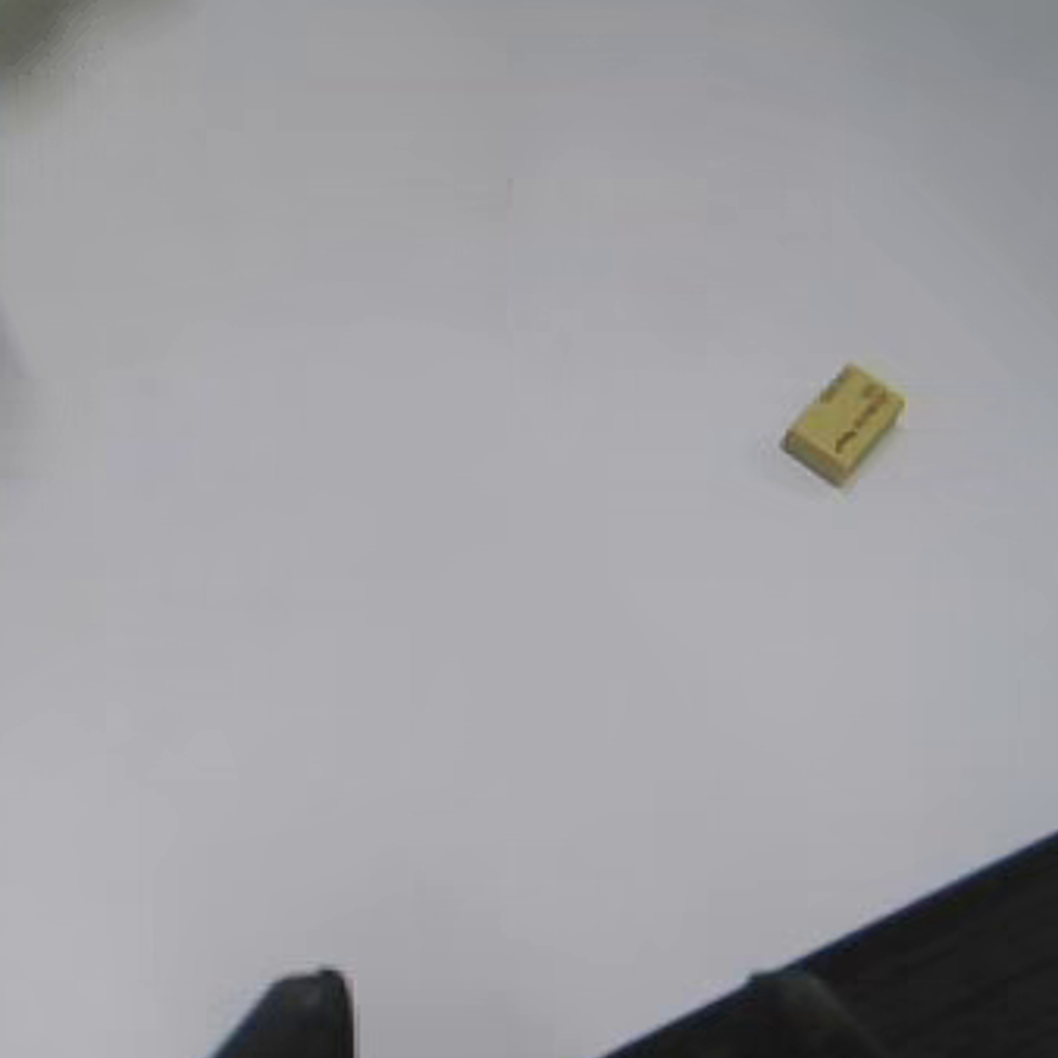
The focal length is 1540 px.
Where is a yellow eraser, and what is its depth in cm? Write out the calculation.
Location: (859, 408)
Edge pixels: (810, 465), (877, 382)
Apparent size = sqrt((877 - 810)**2 + (465 - 382)**2) = 107 px
Real size ~ 3.3 cm
Depth = focal length * real size / apparent size = 1540 * 3.3 / 107 = 47.5 cm
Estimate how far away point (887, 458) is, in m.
0.458
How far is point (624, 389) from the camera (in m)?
0.459
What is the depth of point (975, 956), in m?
1.152
